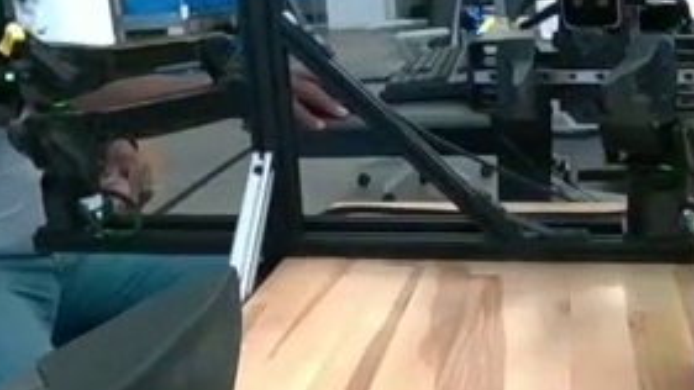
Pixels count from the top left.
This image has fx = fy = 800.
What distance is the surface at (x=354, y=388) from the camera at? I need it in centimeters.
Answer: 43.9
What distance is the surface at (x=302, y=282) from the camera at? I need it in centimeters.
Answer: 56.1
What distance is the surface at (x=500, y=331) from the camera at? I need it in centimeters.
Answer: 48.2
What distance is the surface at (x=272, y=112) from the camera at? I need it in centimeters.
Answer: 61.7
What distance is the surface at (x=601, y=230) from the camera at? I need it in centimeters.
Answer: 61.5
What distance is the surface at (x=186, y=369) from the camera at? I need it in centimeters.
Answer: 8.7
